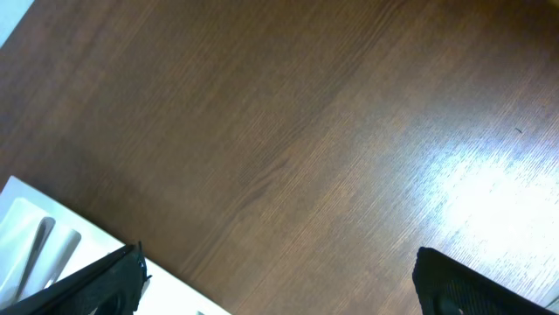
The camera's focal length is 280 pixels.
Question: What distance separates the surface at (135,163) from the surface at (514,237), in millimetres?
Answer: About 520 millimetres

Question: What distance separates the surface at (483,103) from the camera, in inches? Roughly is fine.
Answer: About 15 inches

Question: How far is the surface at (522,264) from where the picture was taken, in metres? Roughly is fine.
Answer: About 0.37 metres

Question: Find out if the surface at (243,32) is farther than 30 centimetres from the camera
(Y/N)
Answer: Y

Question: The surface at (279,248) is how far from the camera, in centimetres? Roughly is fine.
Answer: About 38 centimetres

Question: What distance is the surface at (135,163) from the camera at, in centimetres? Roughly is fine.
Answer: About 39 centimetres

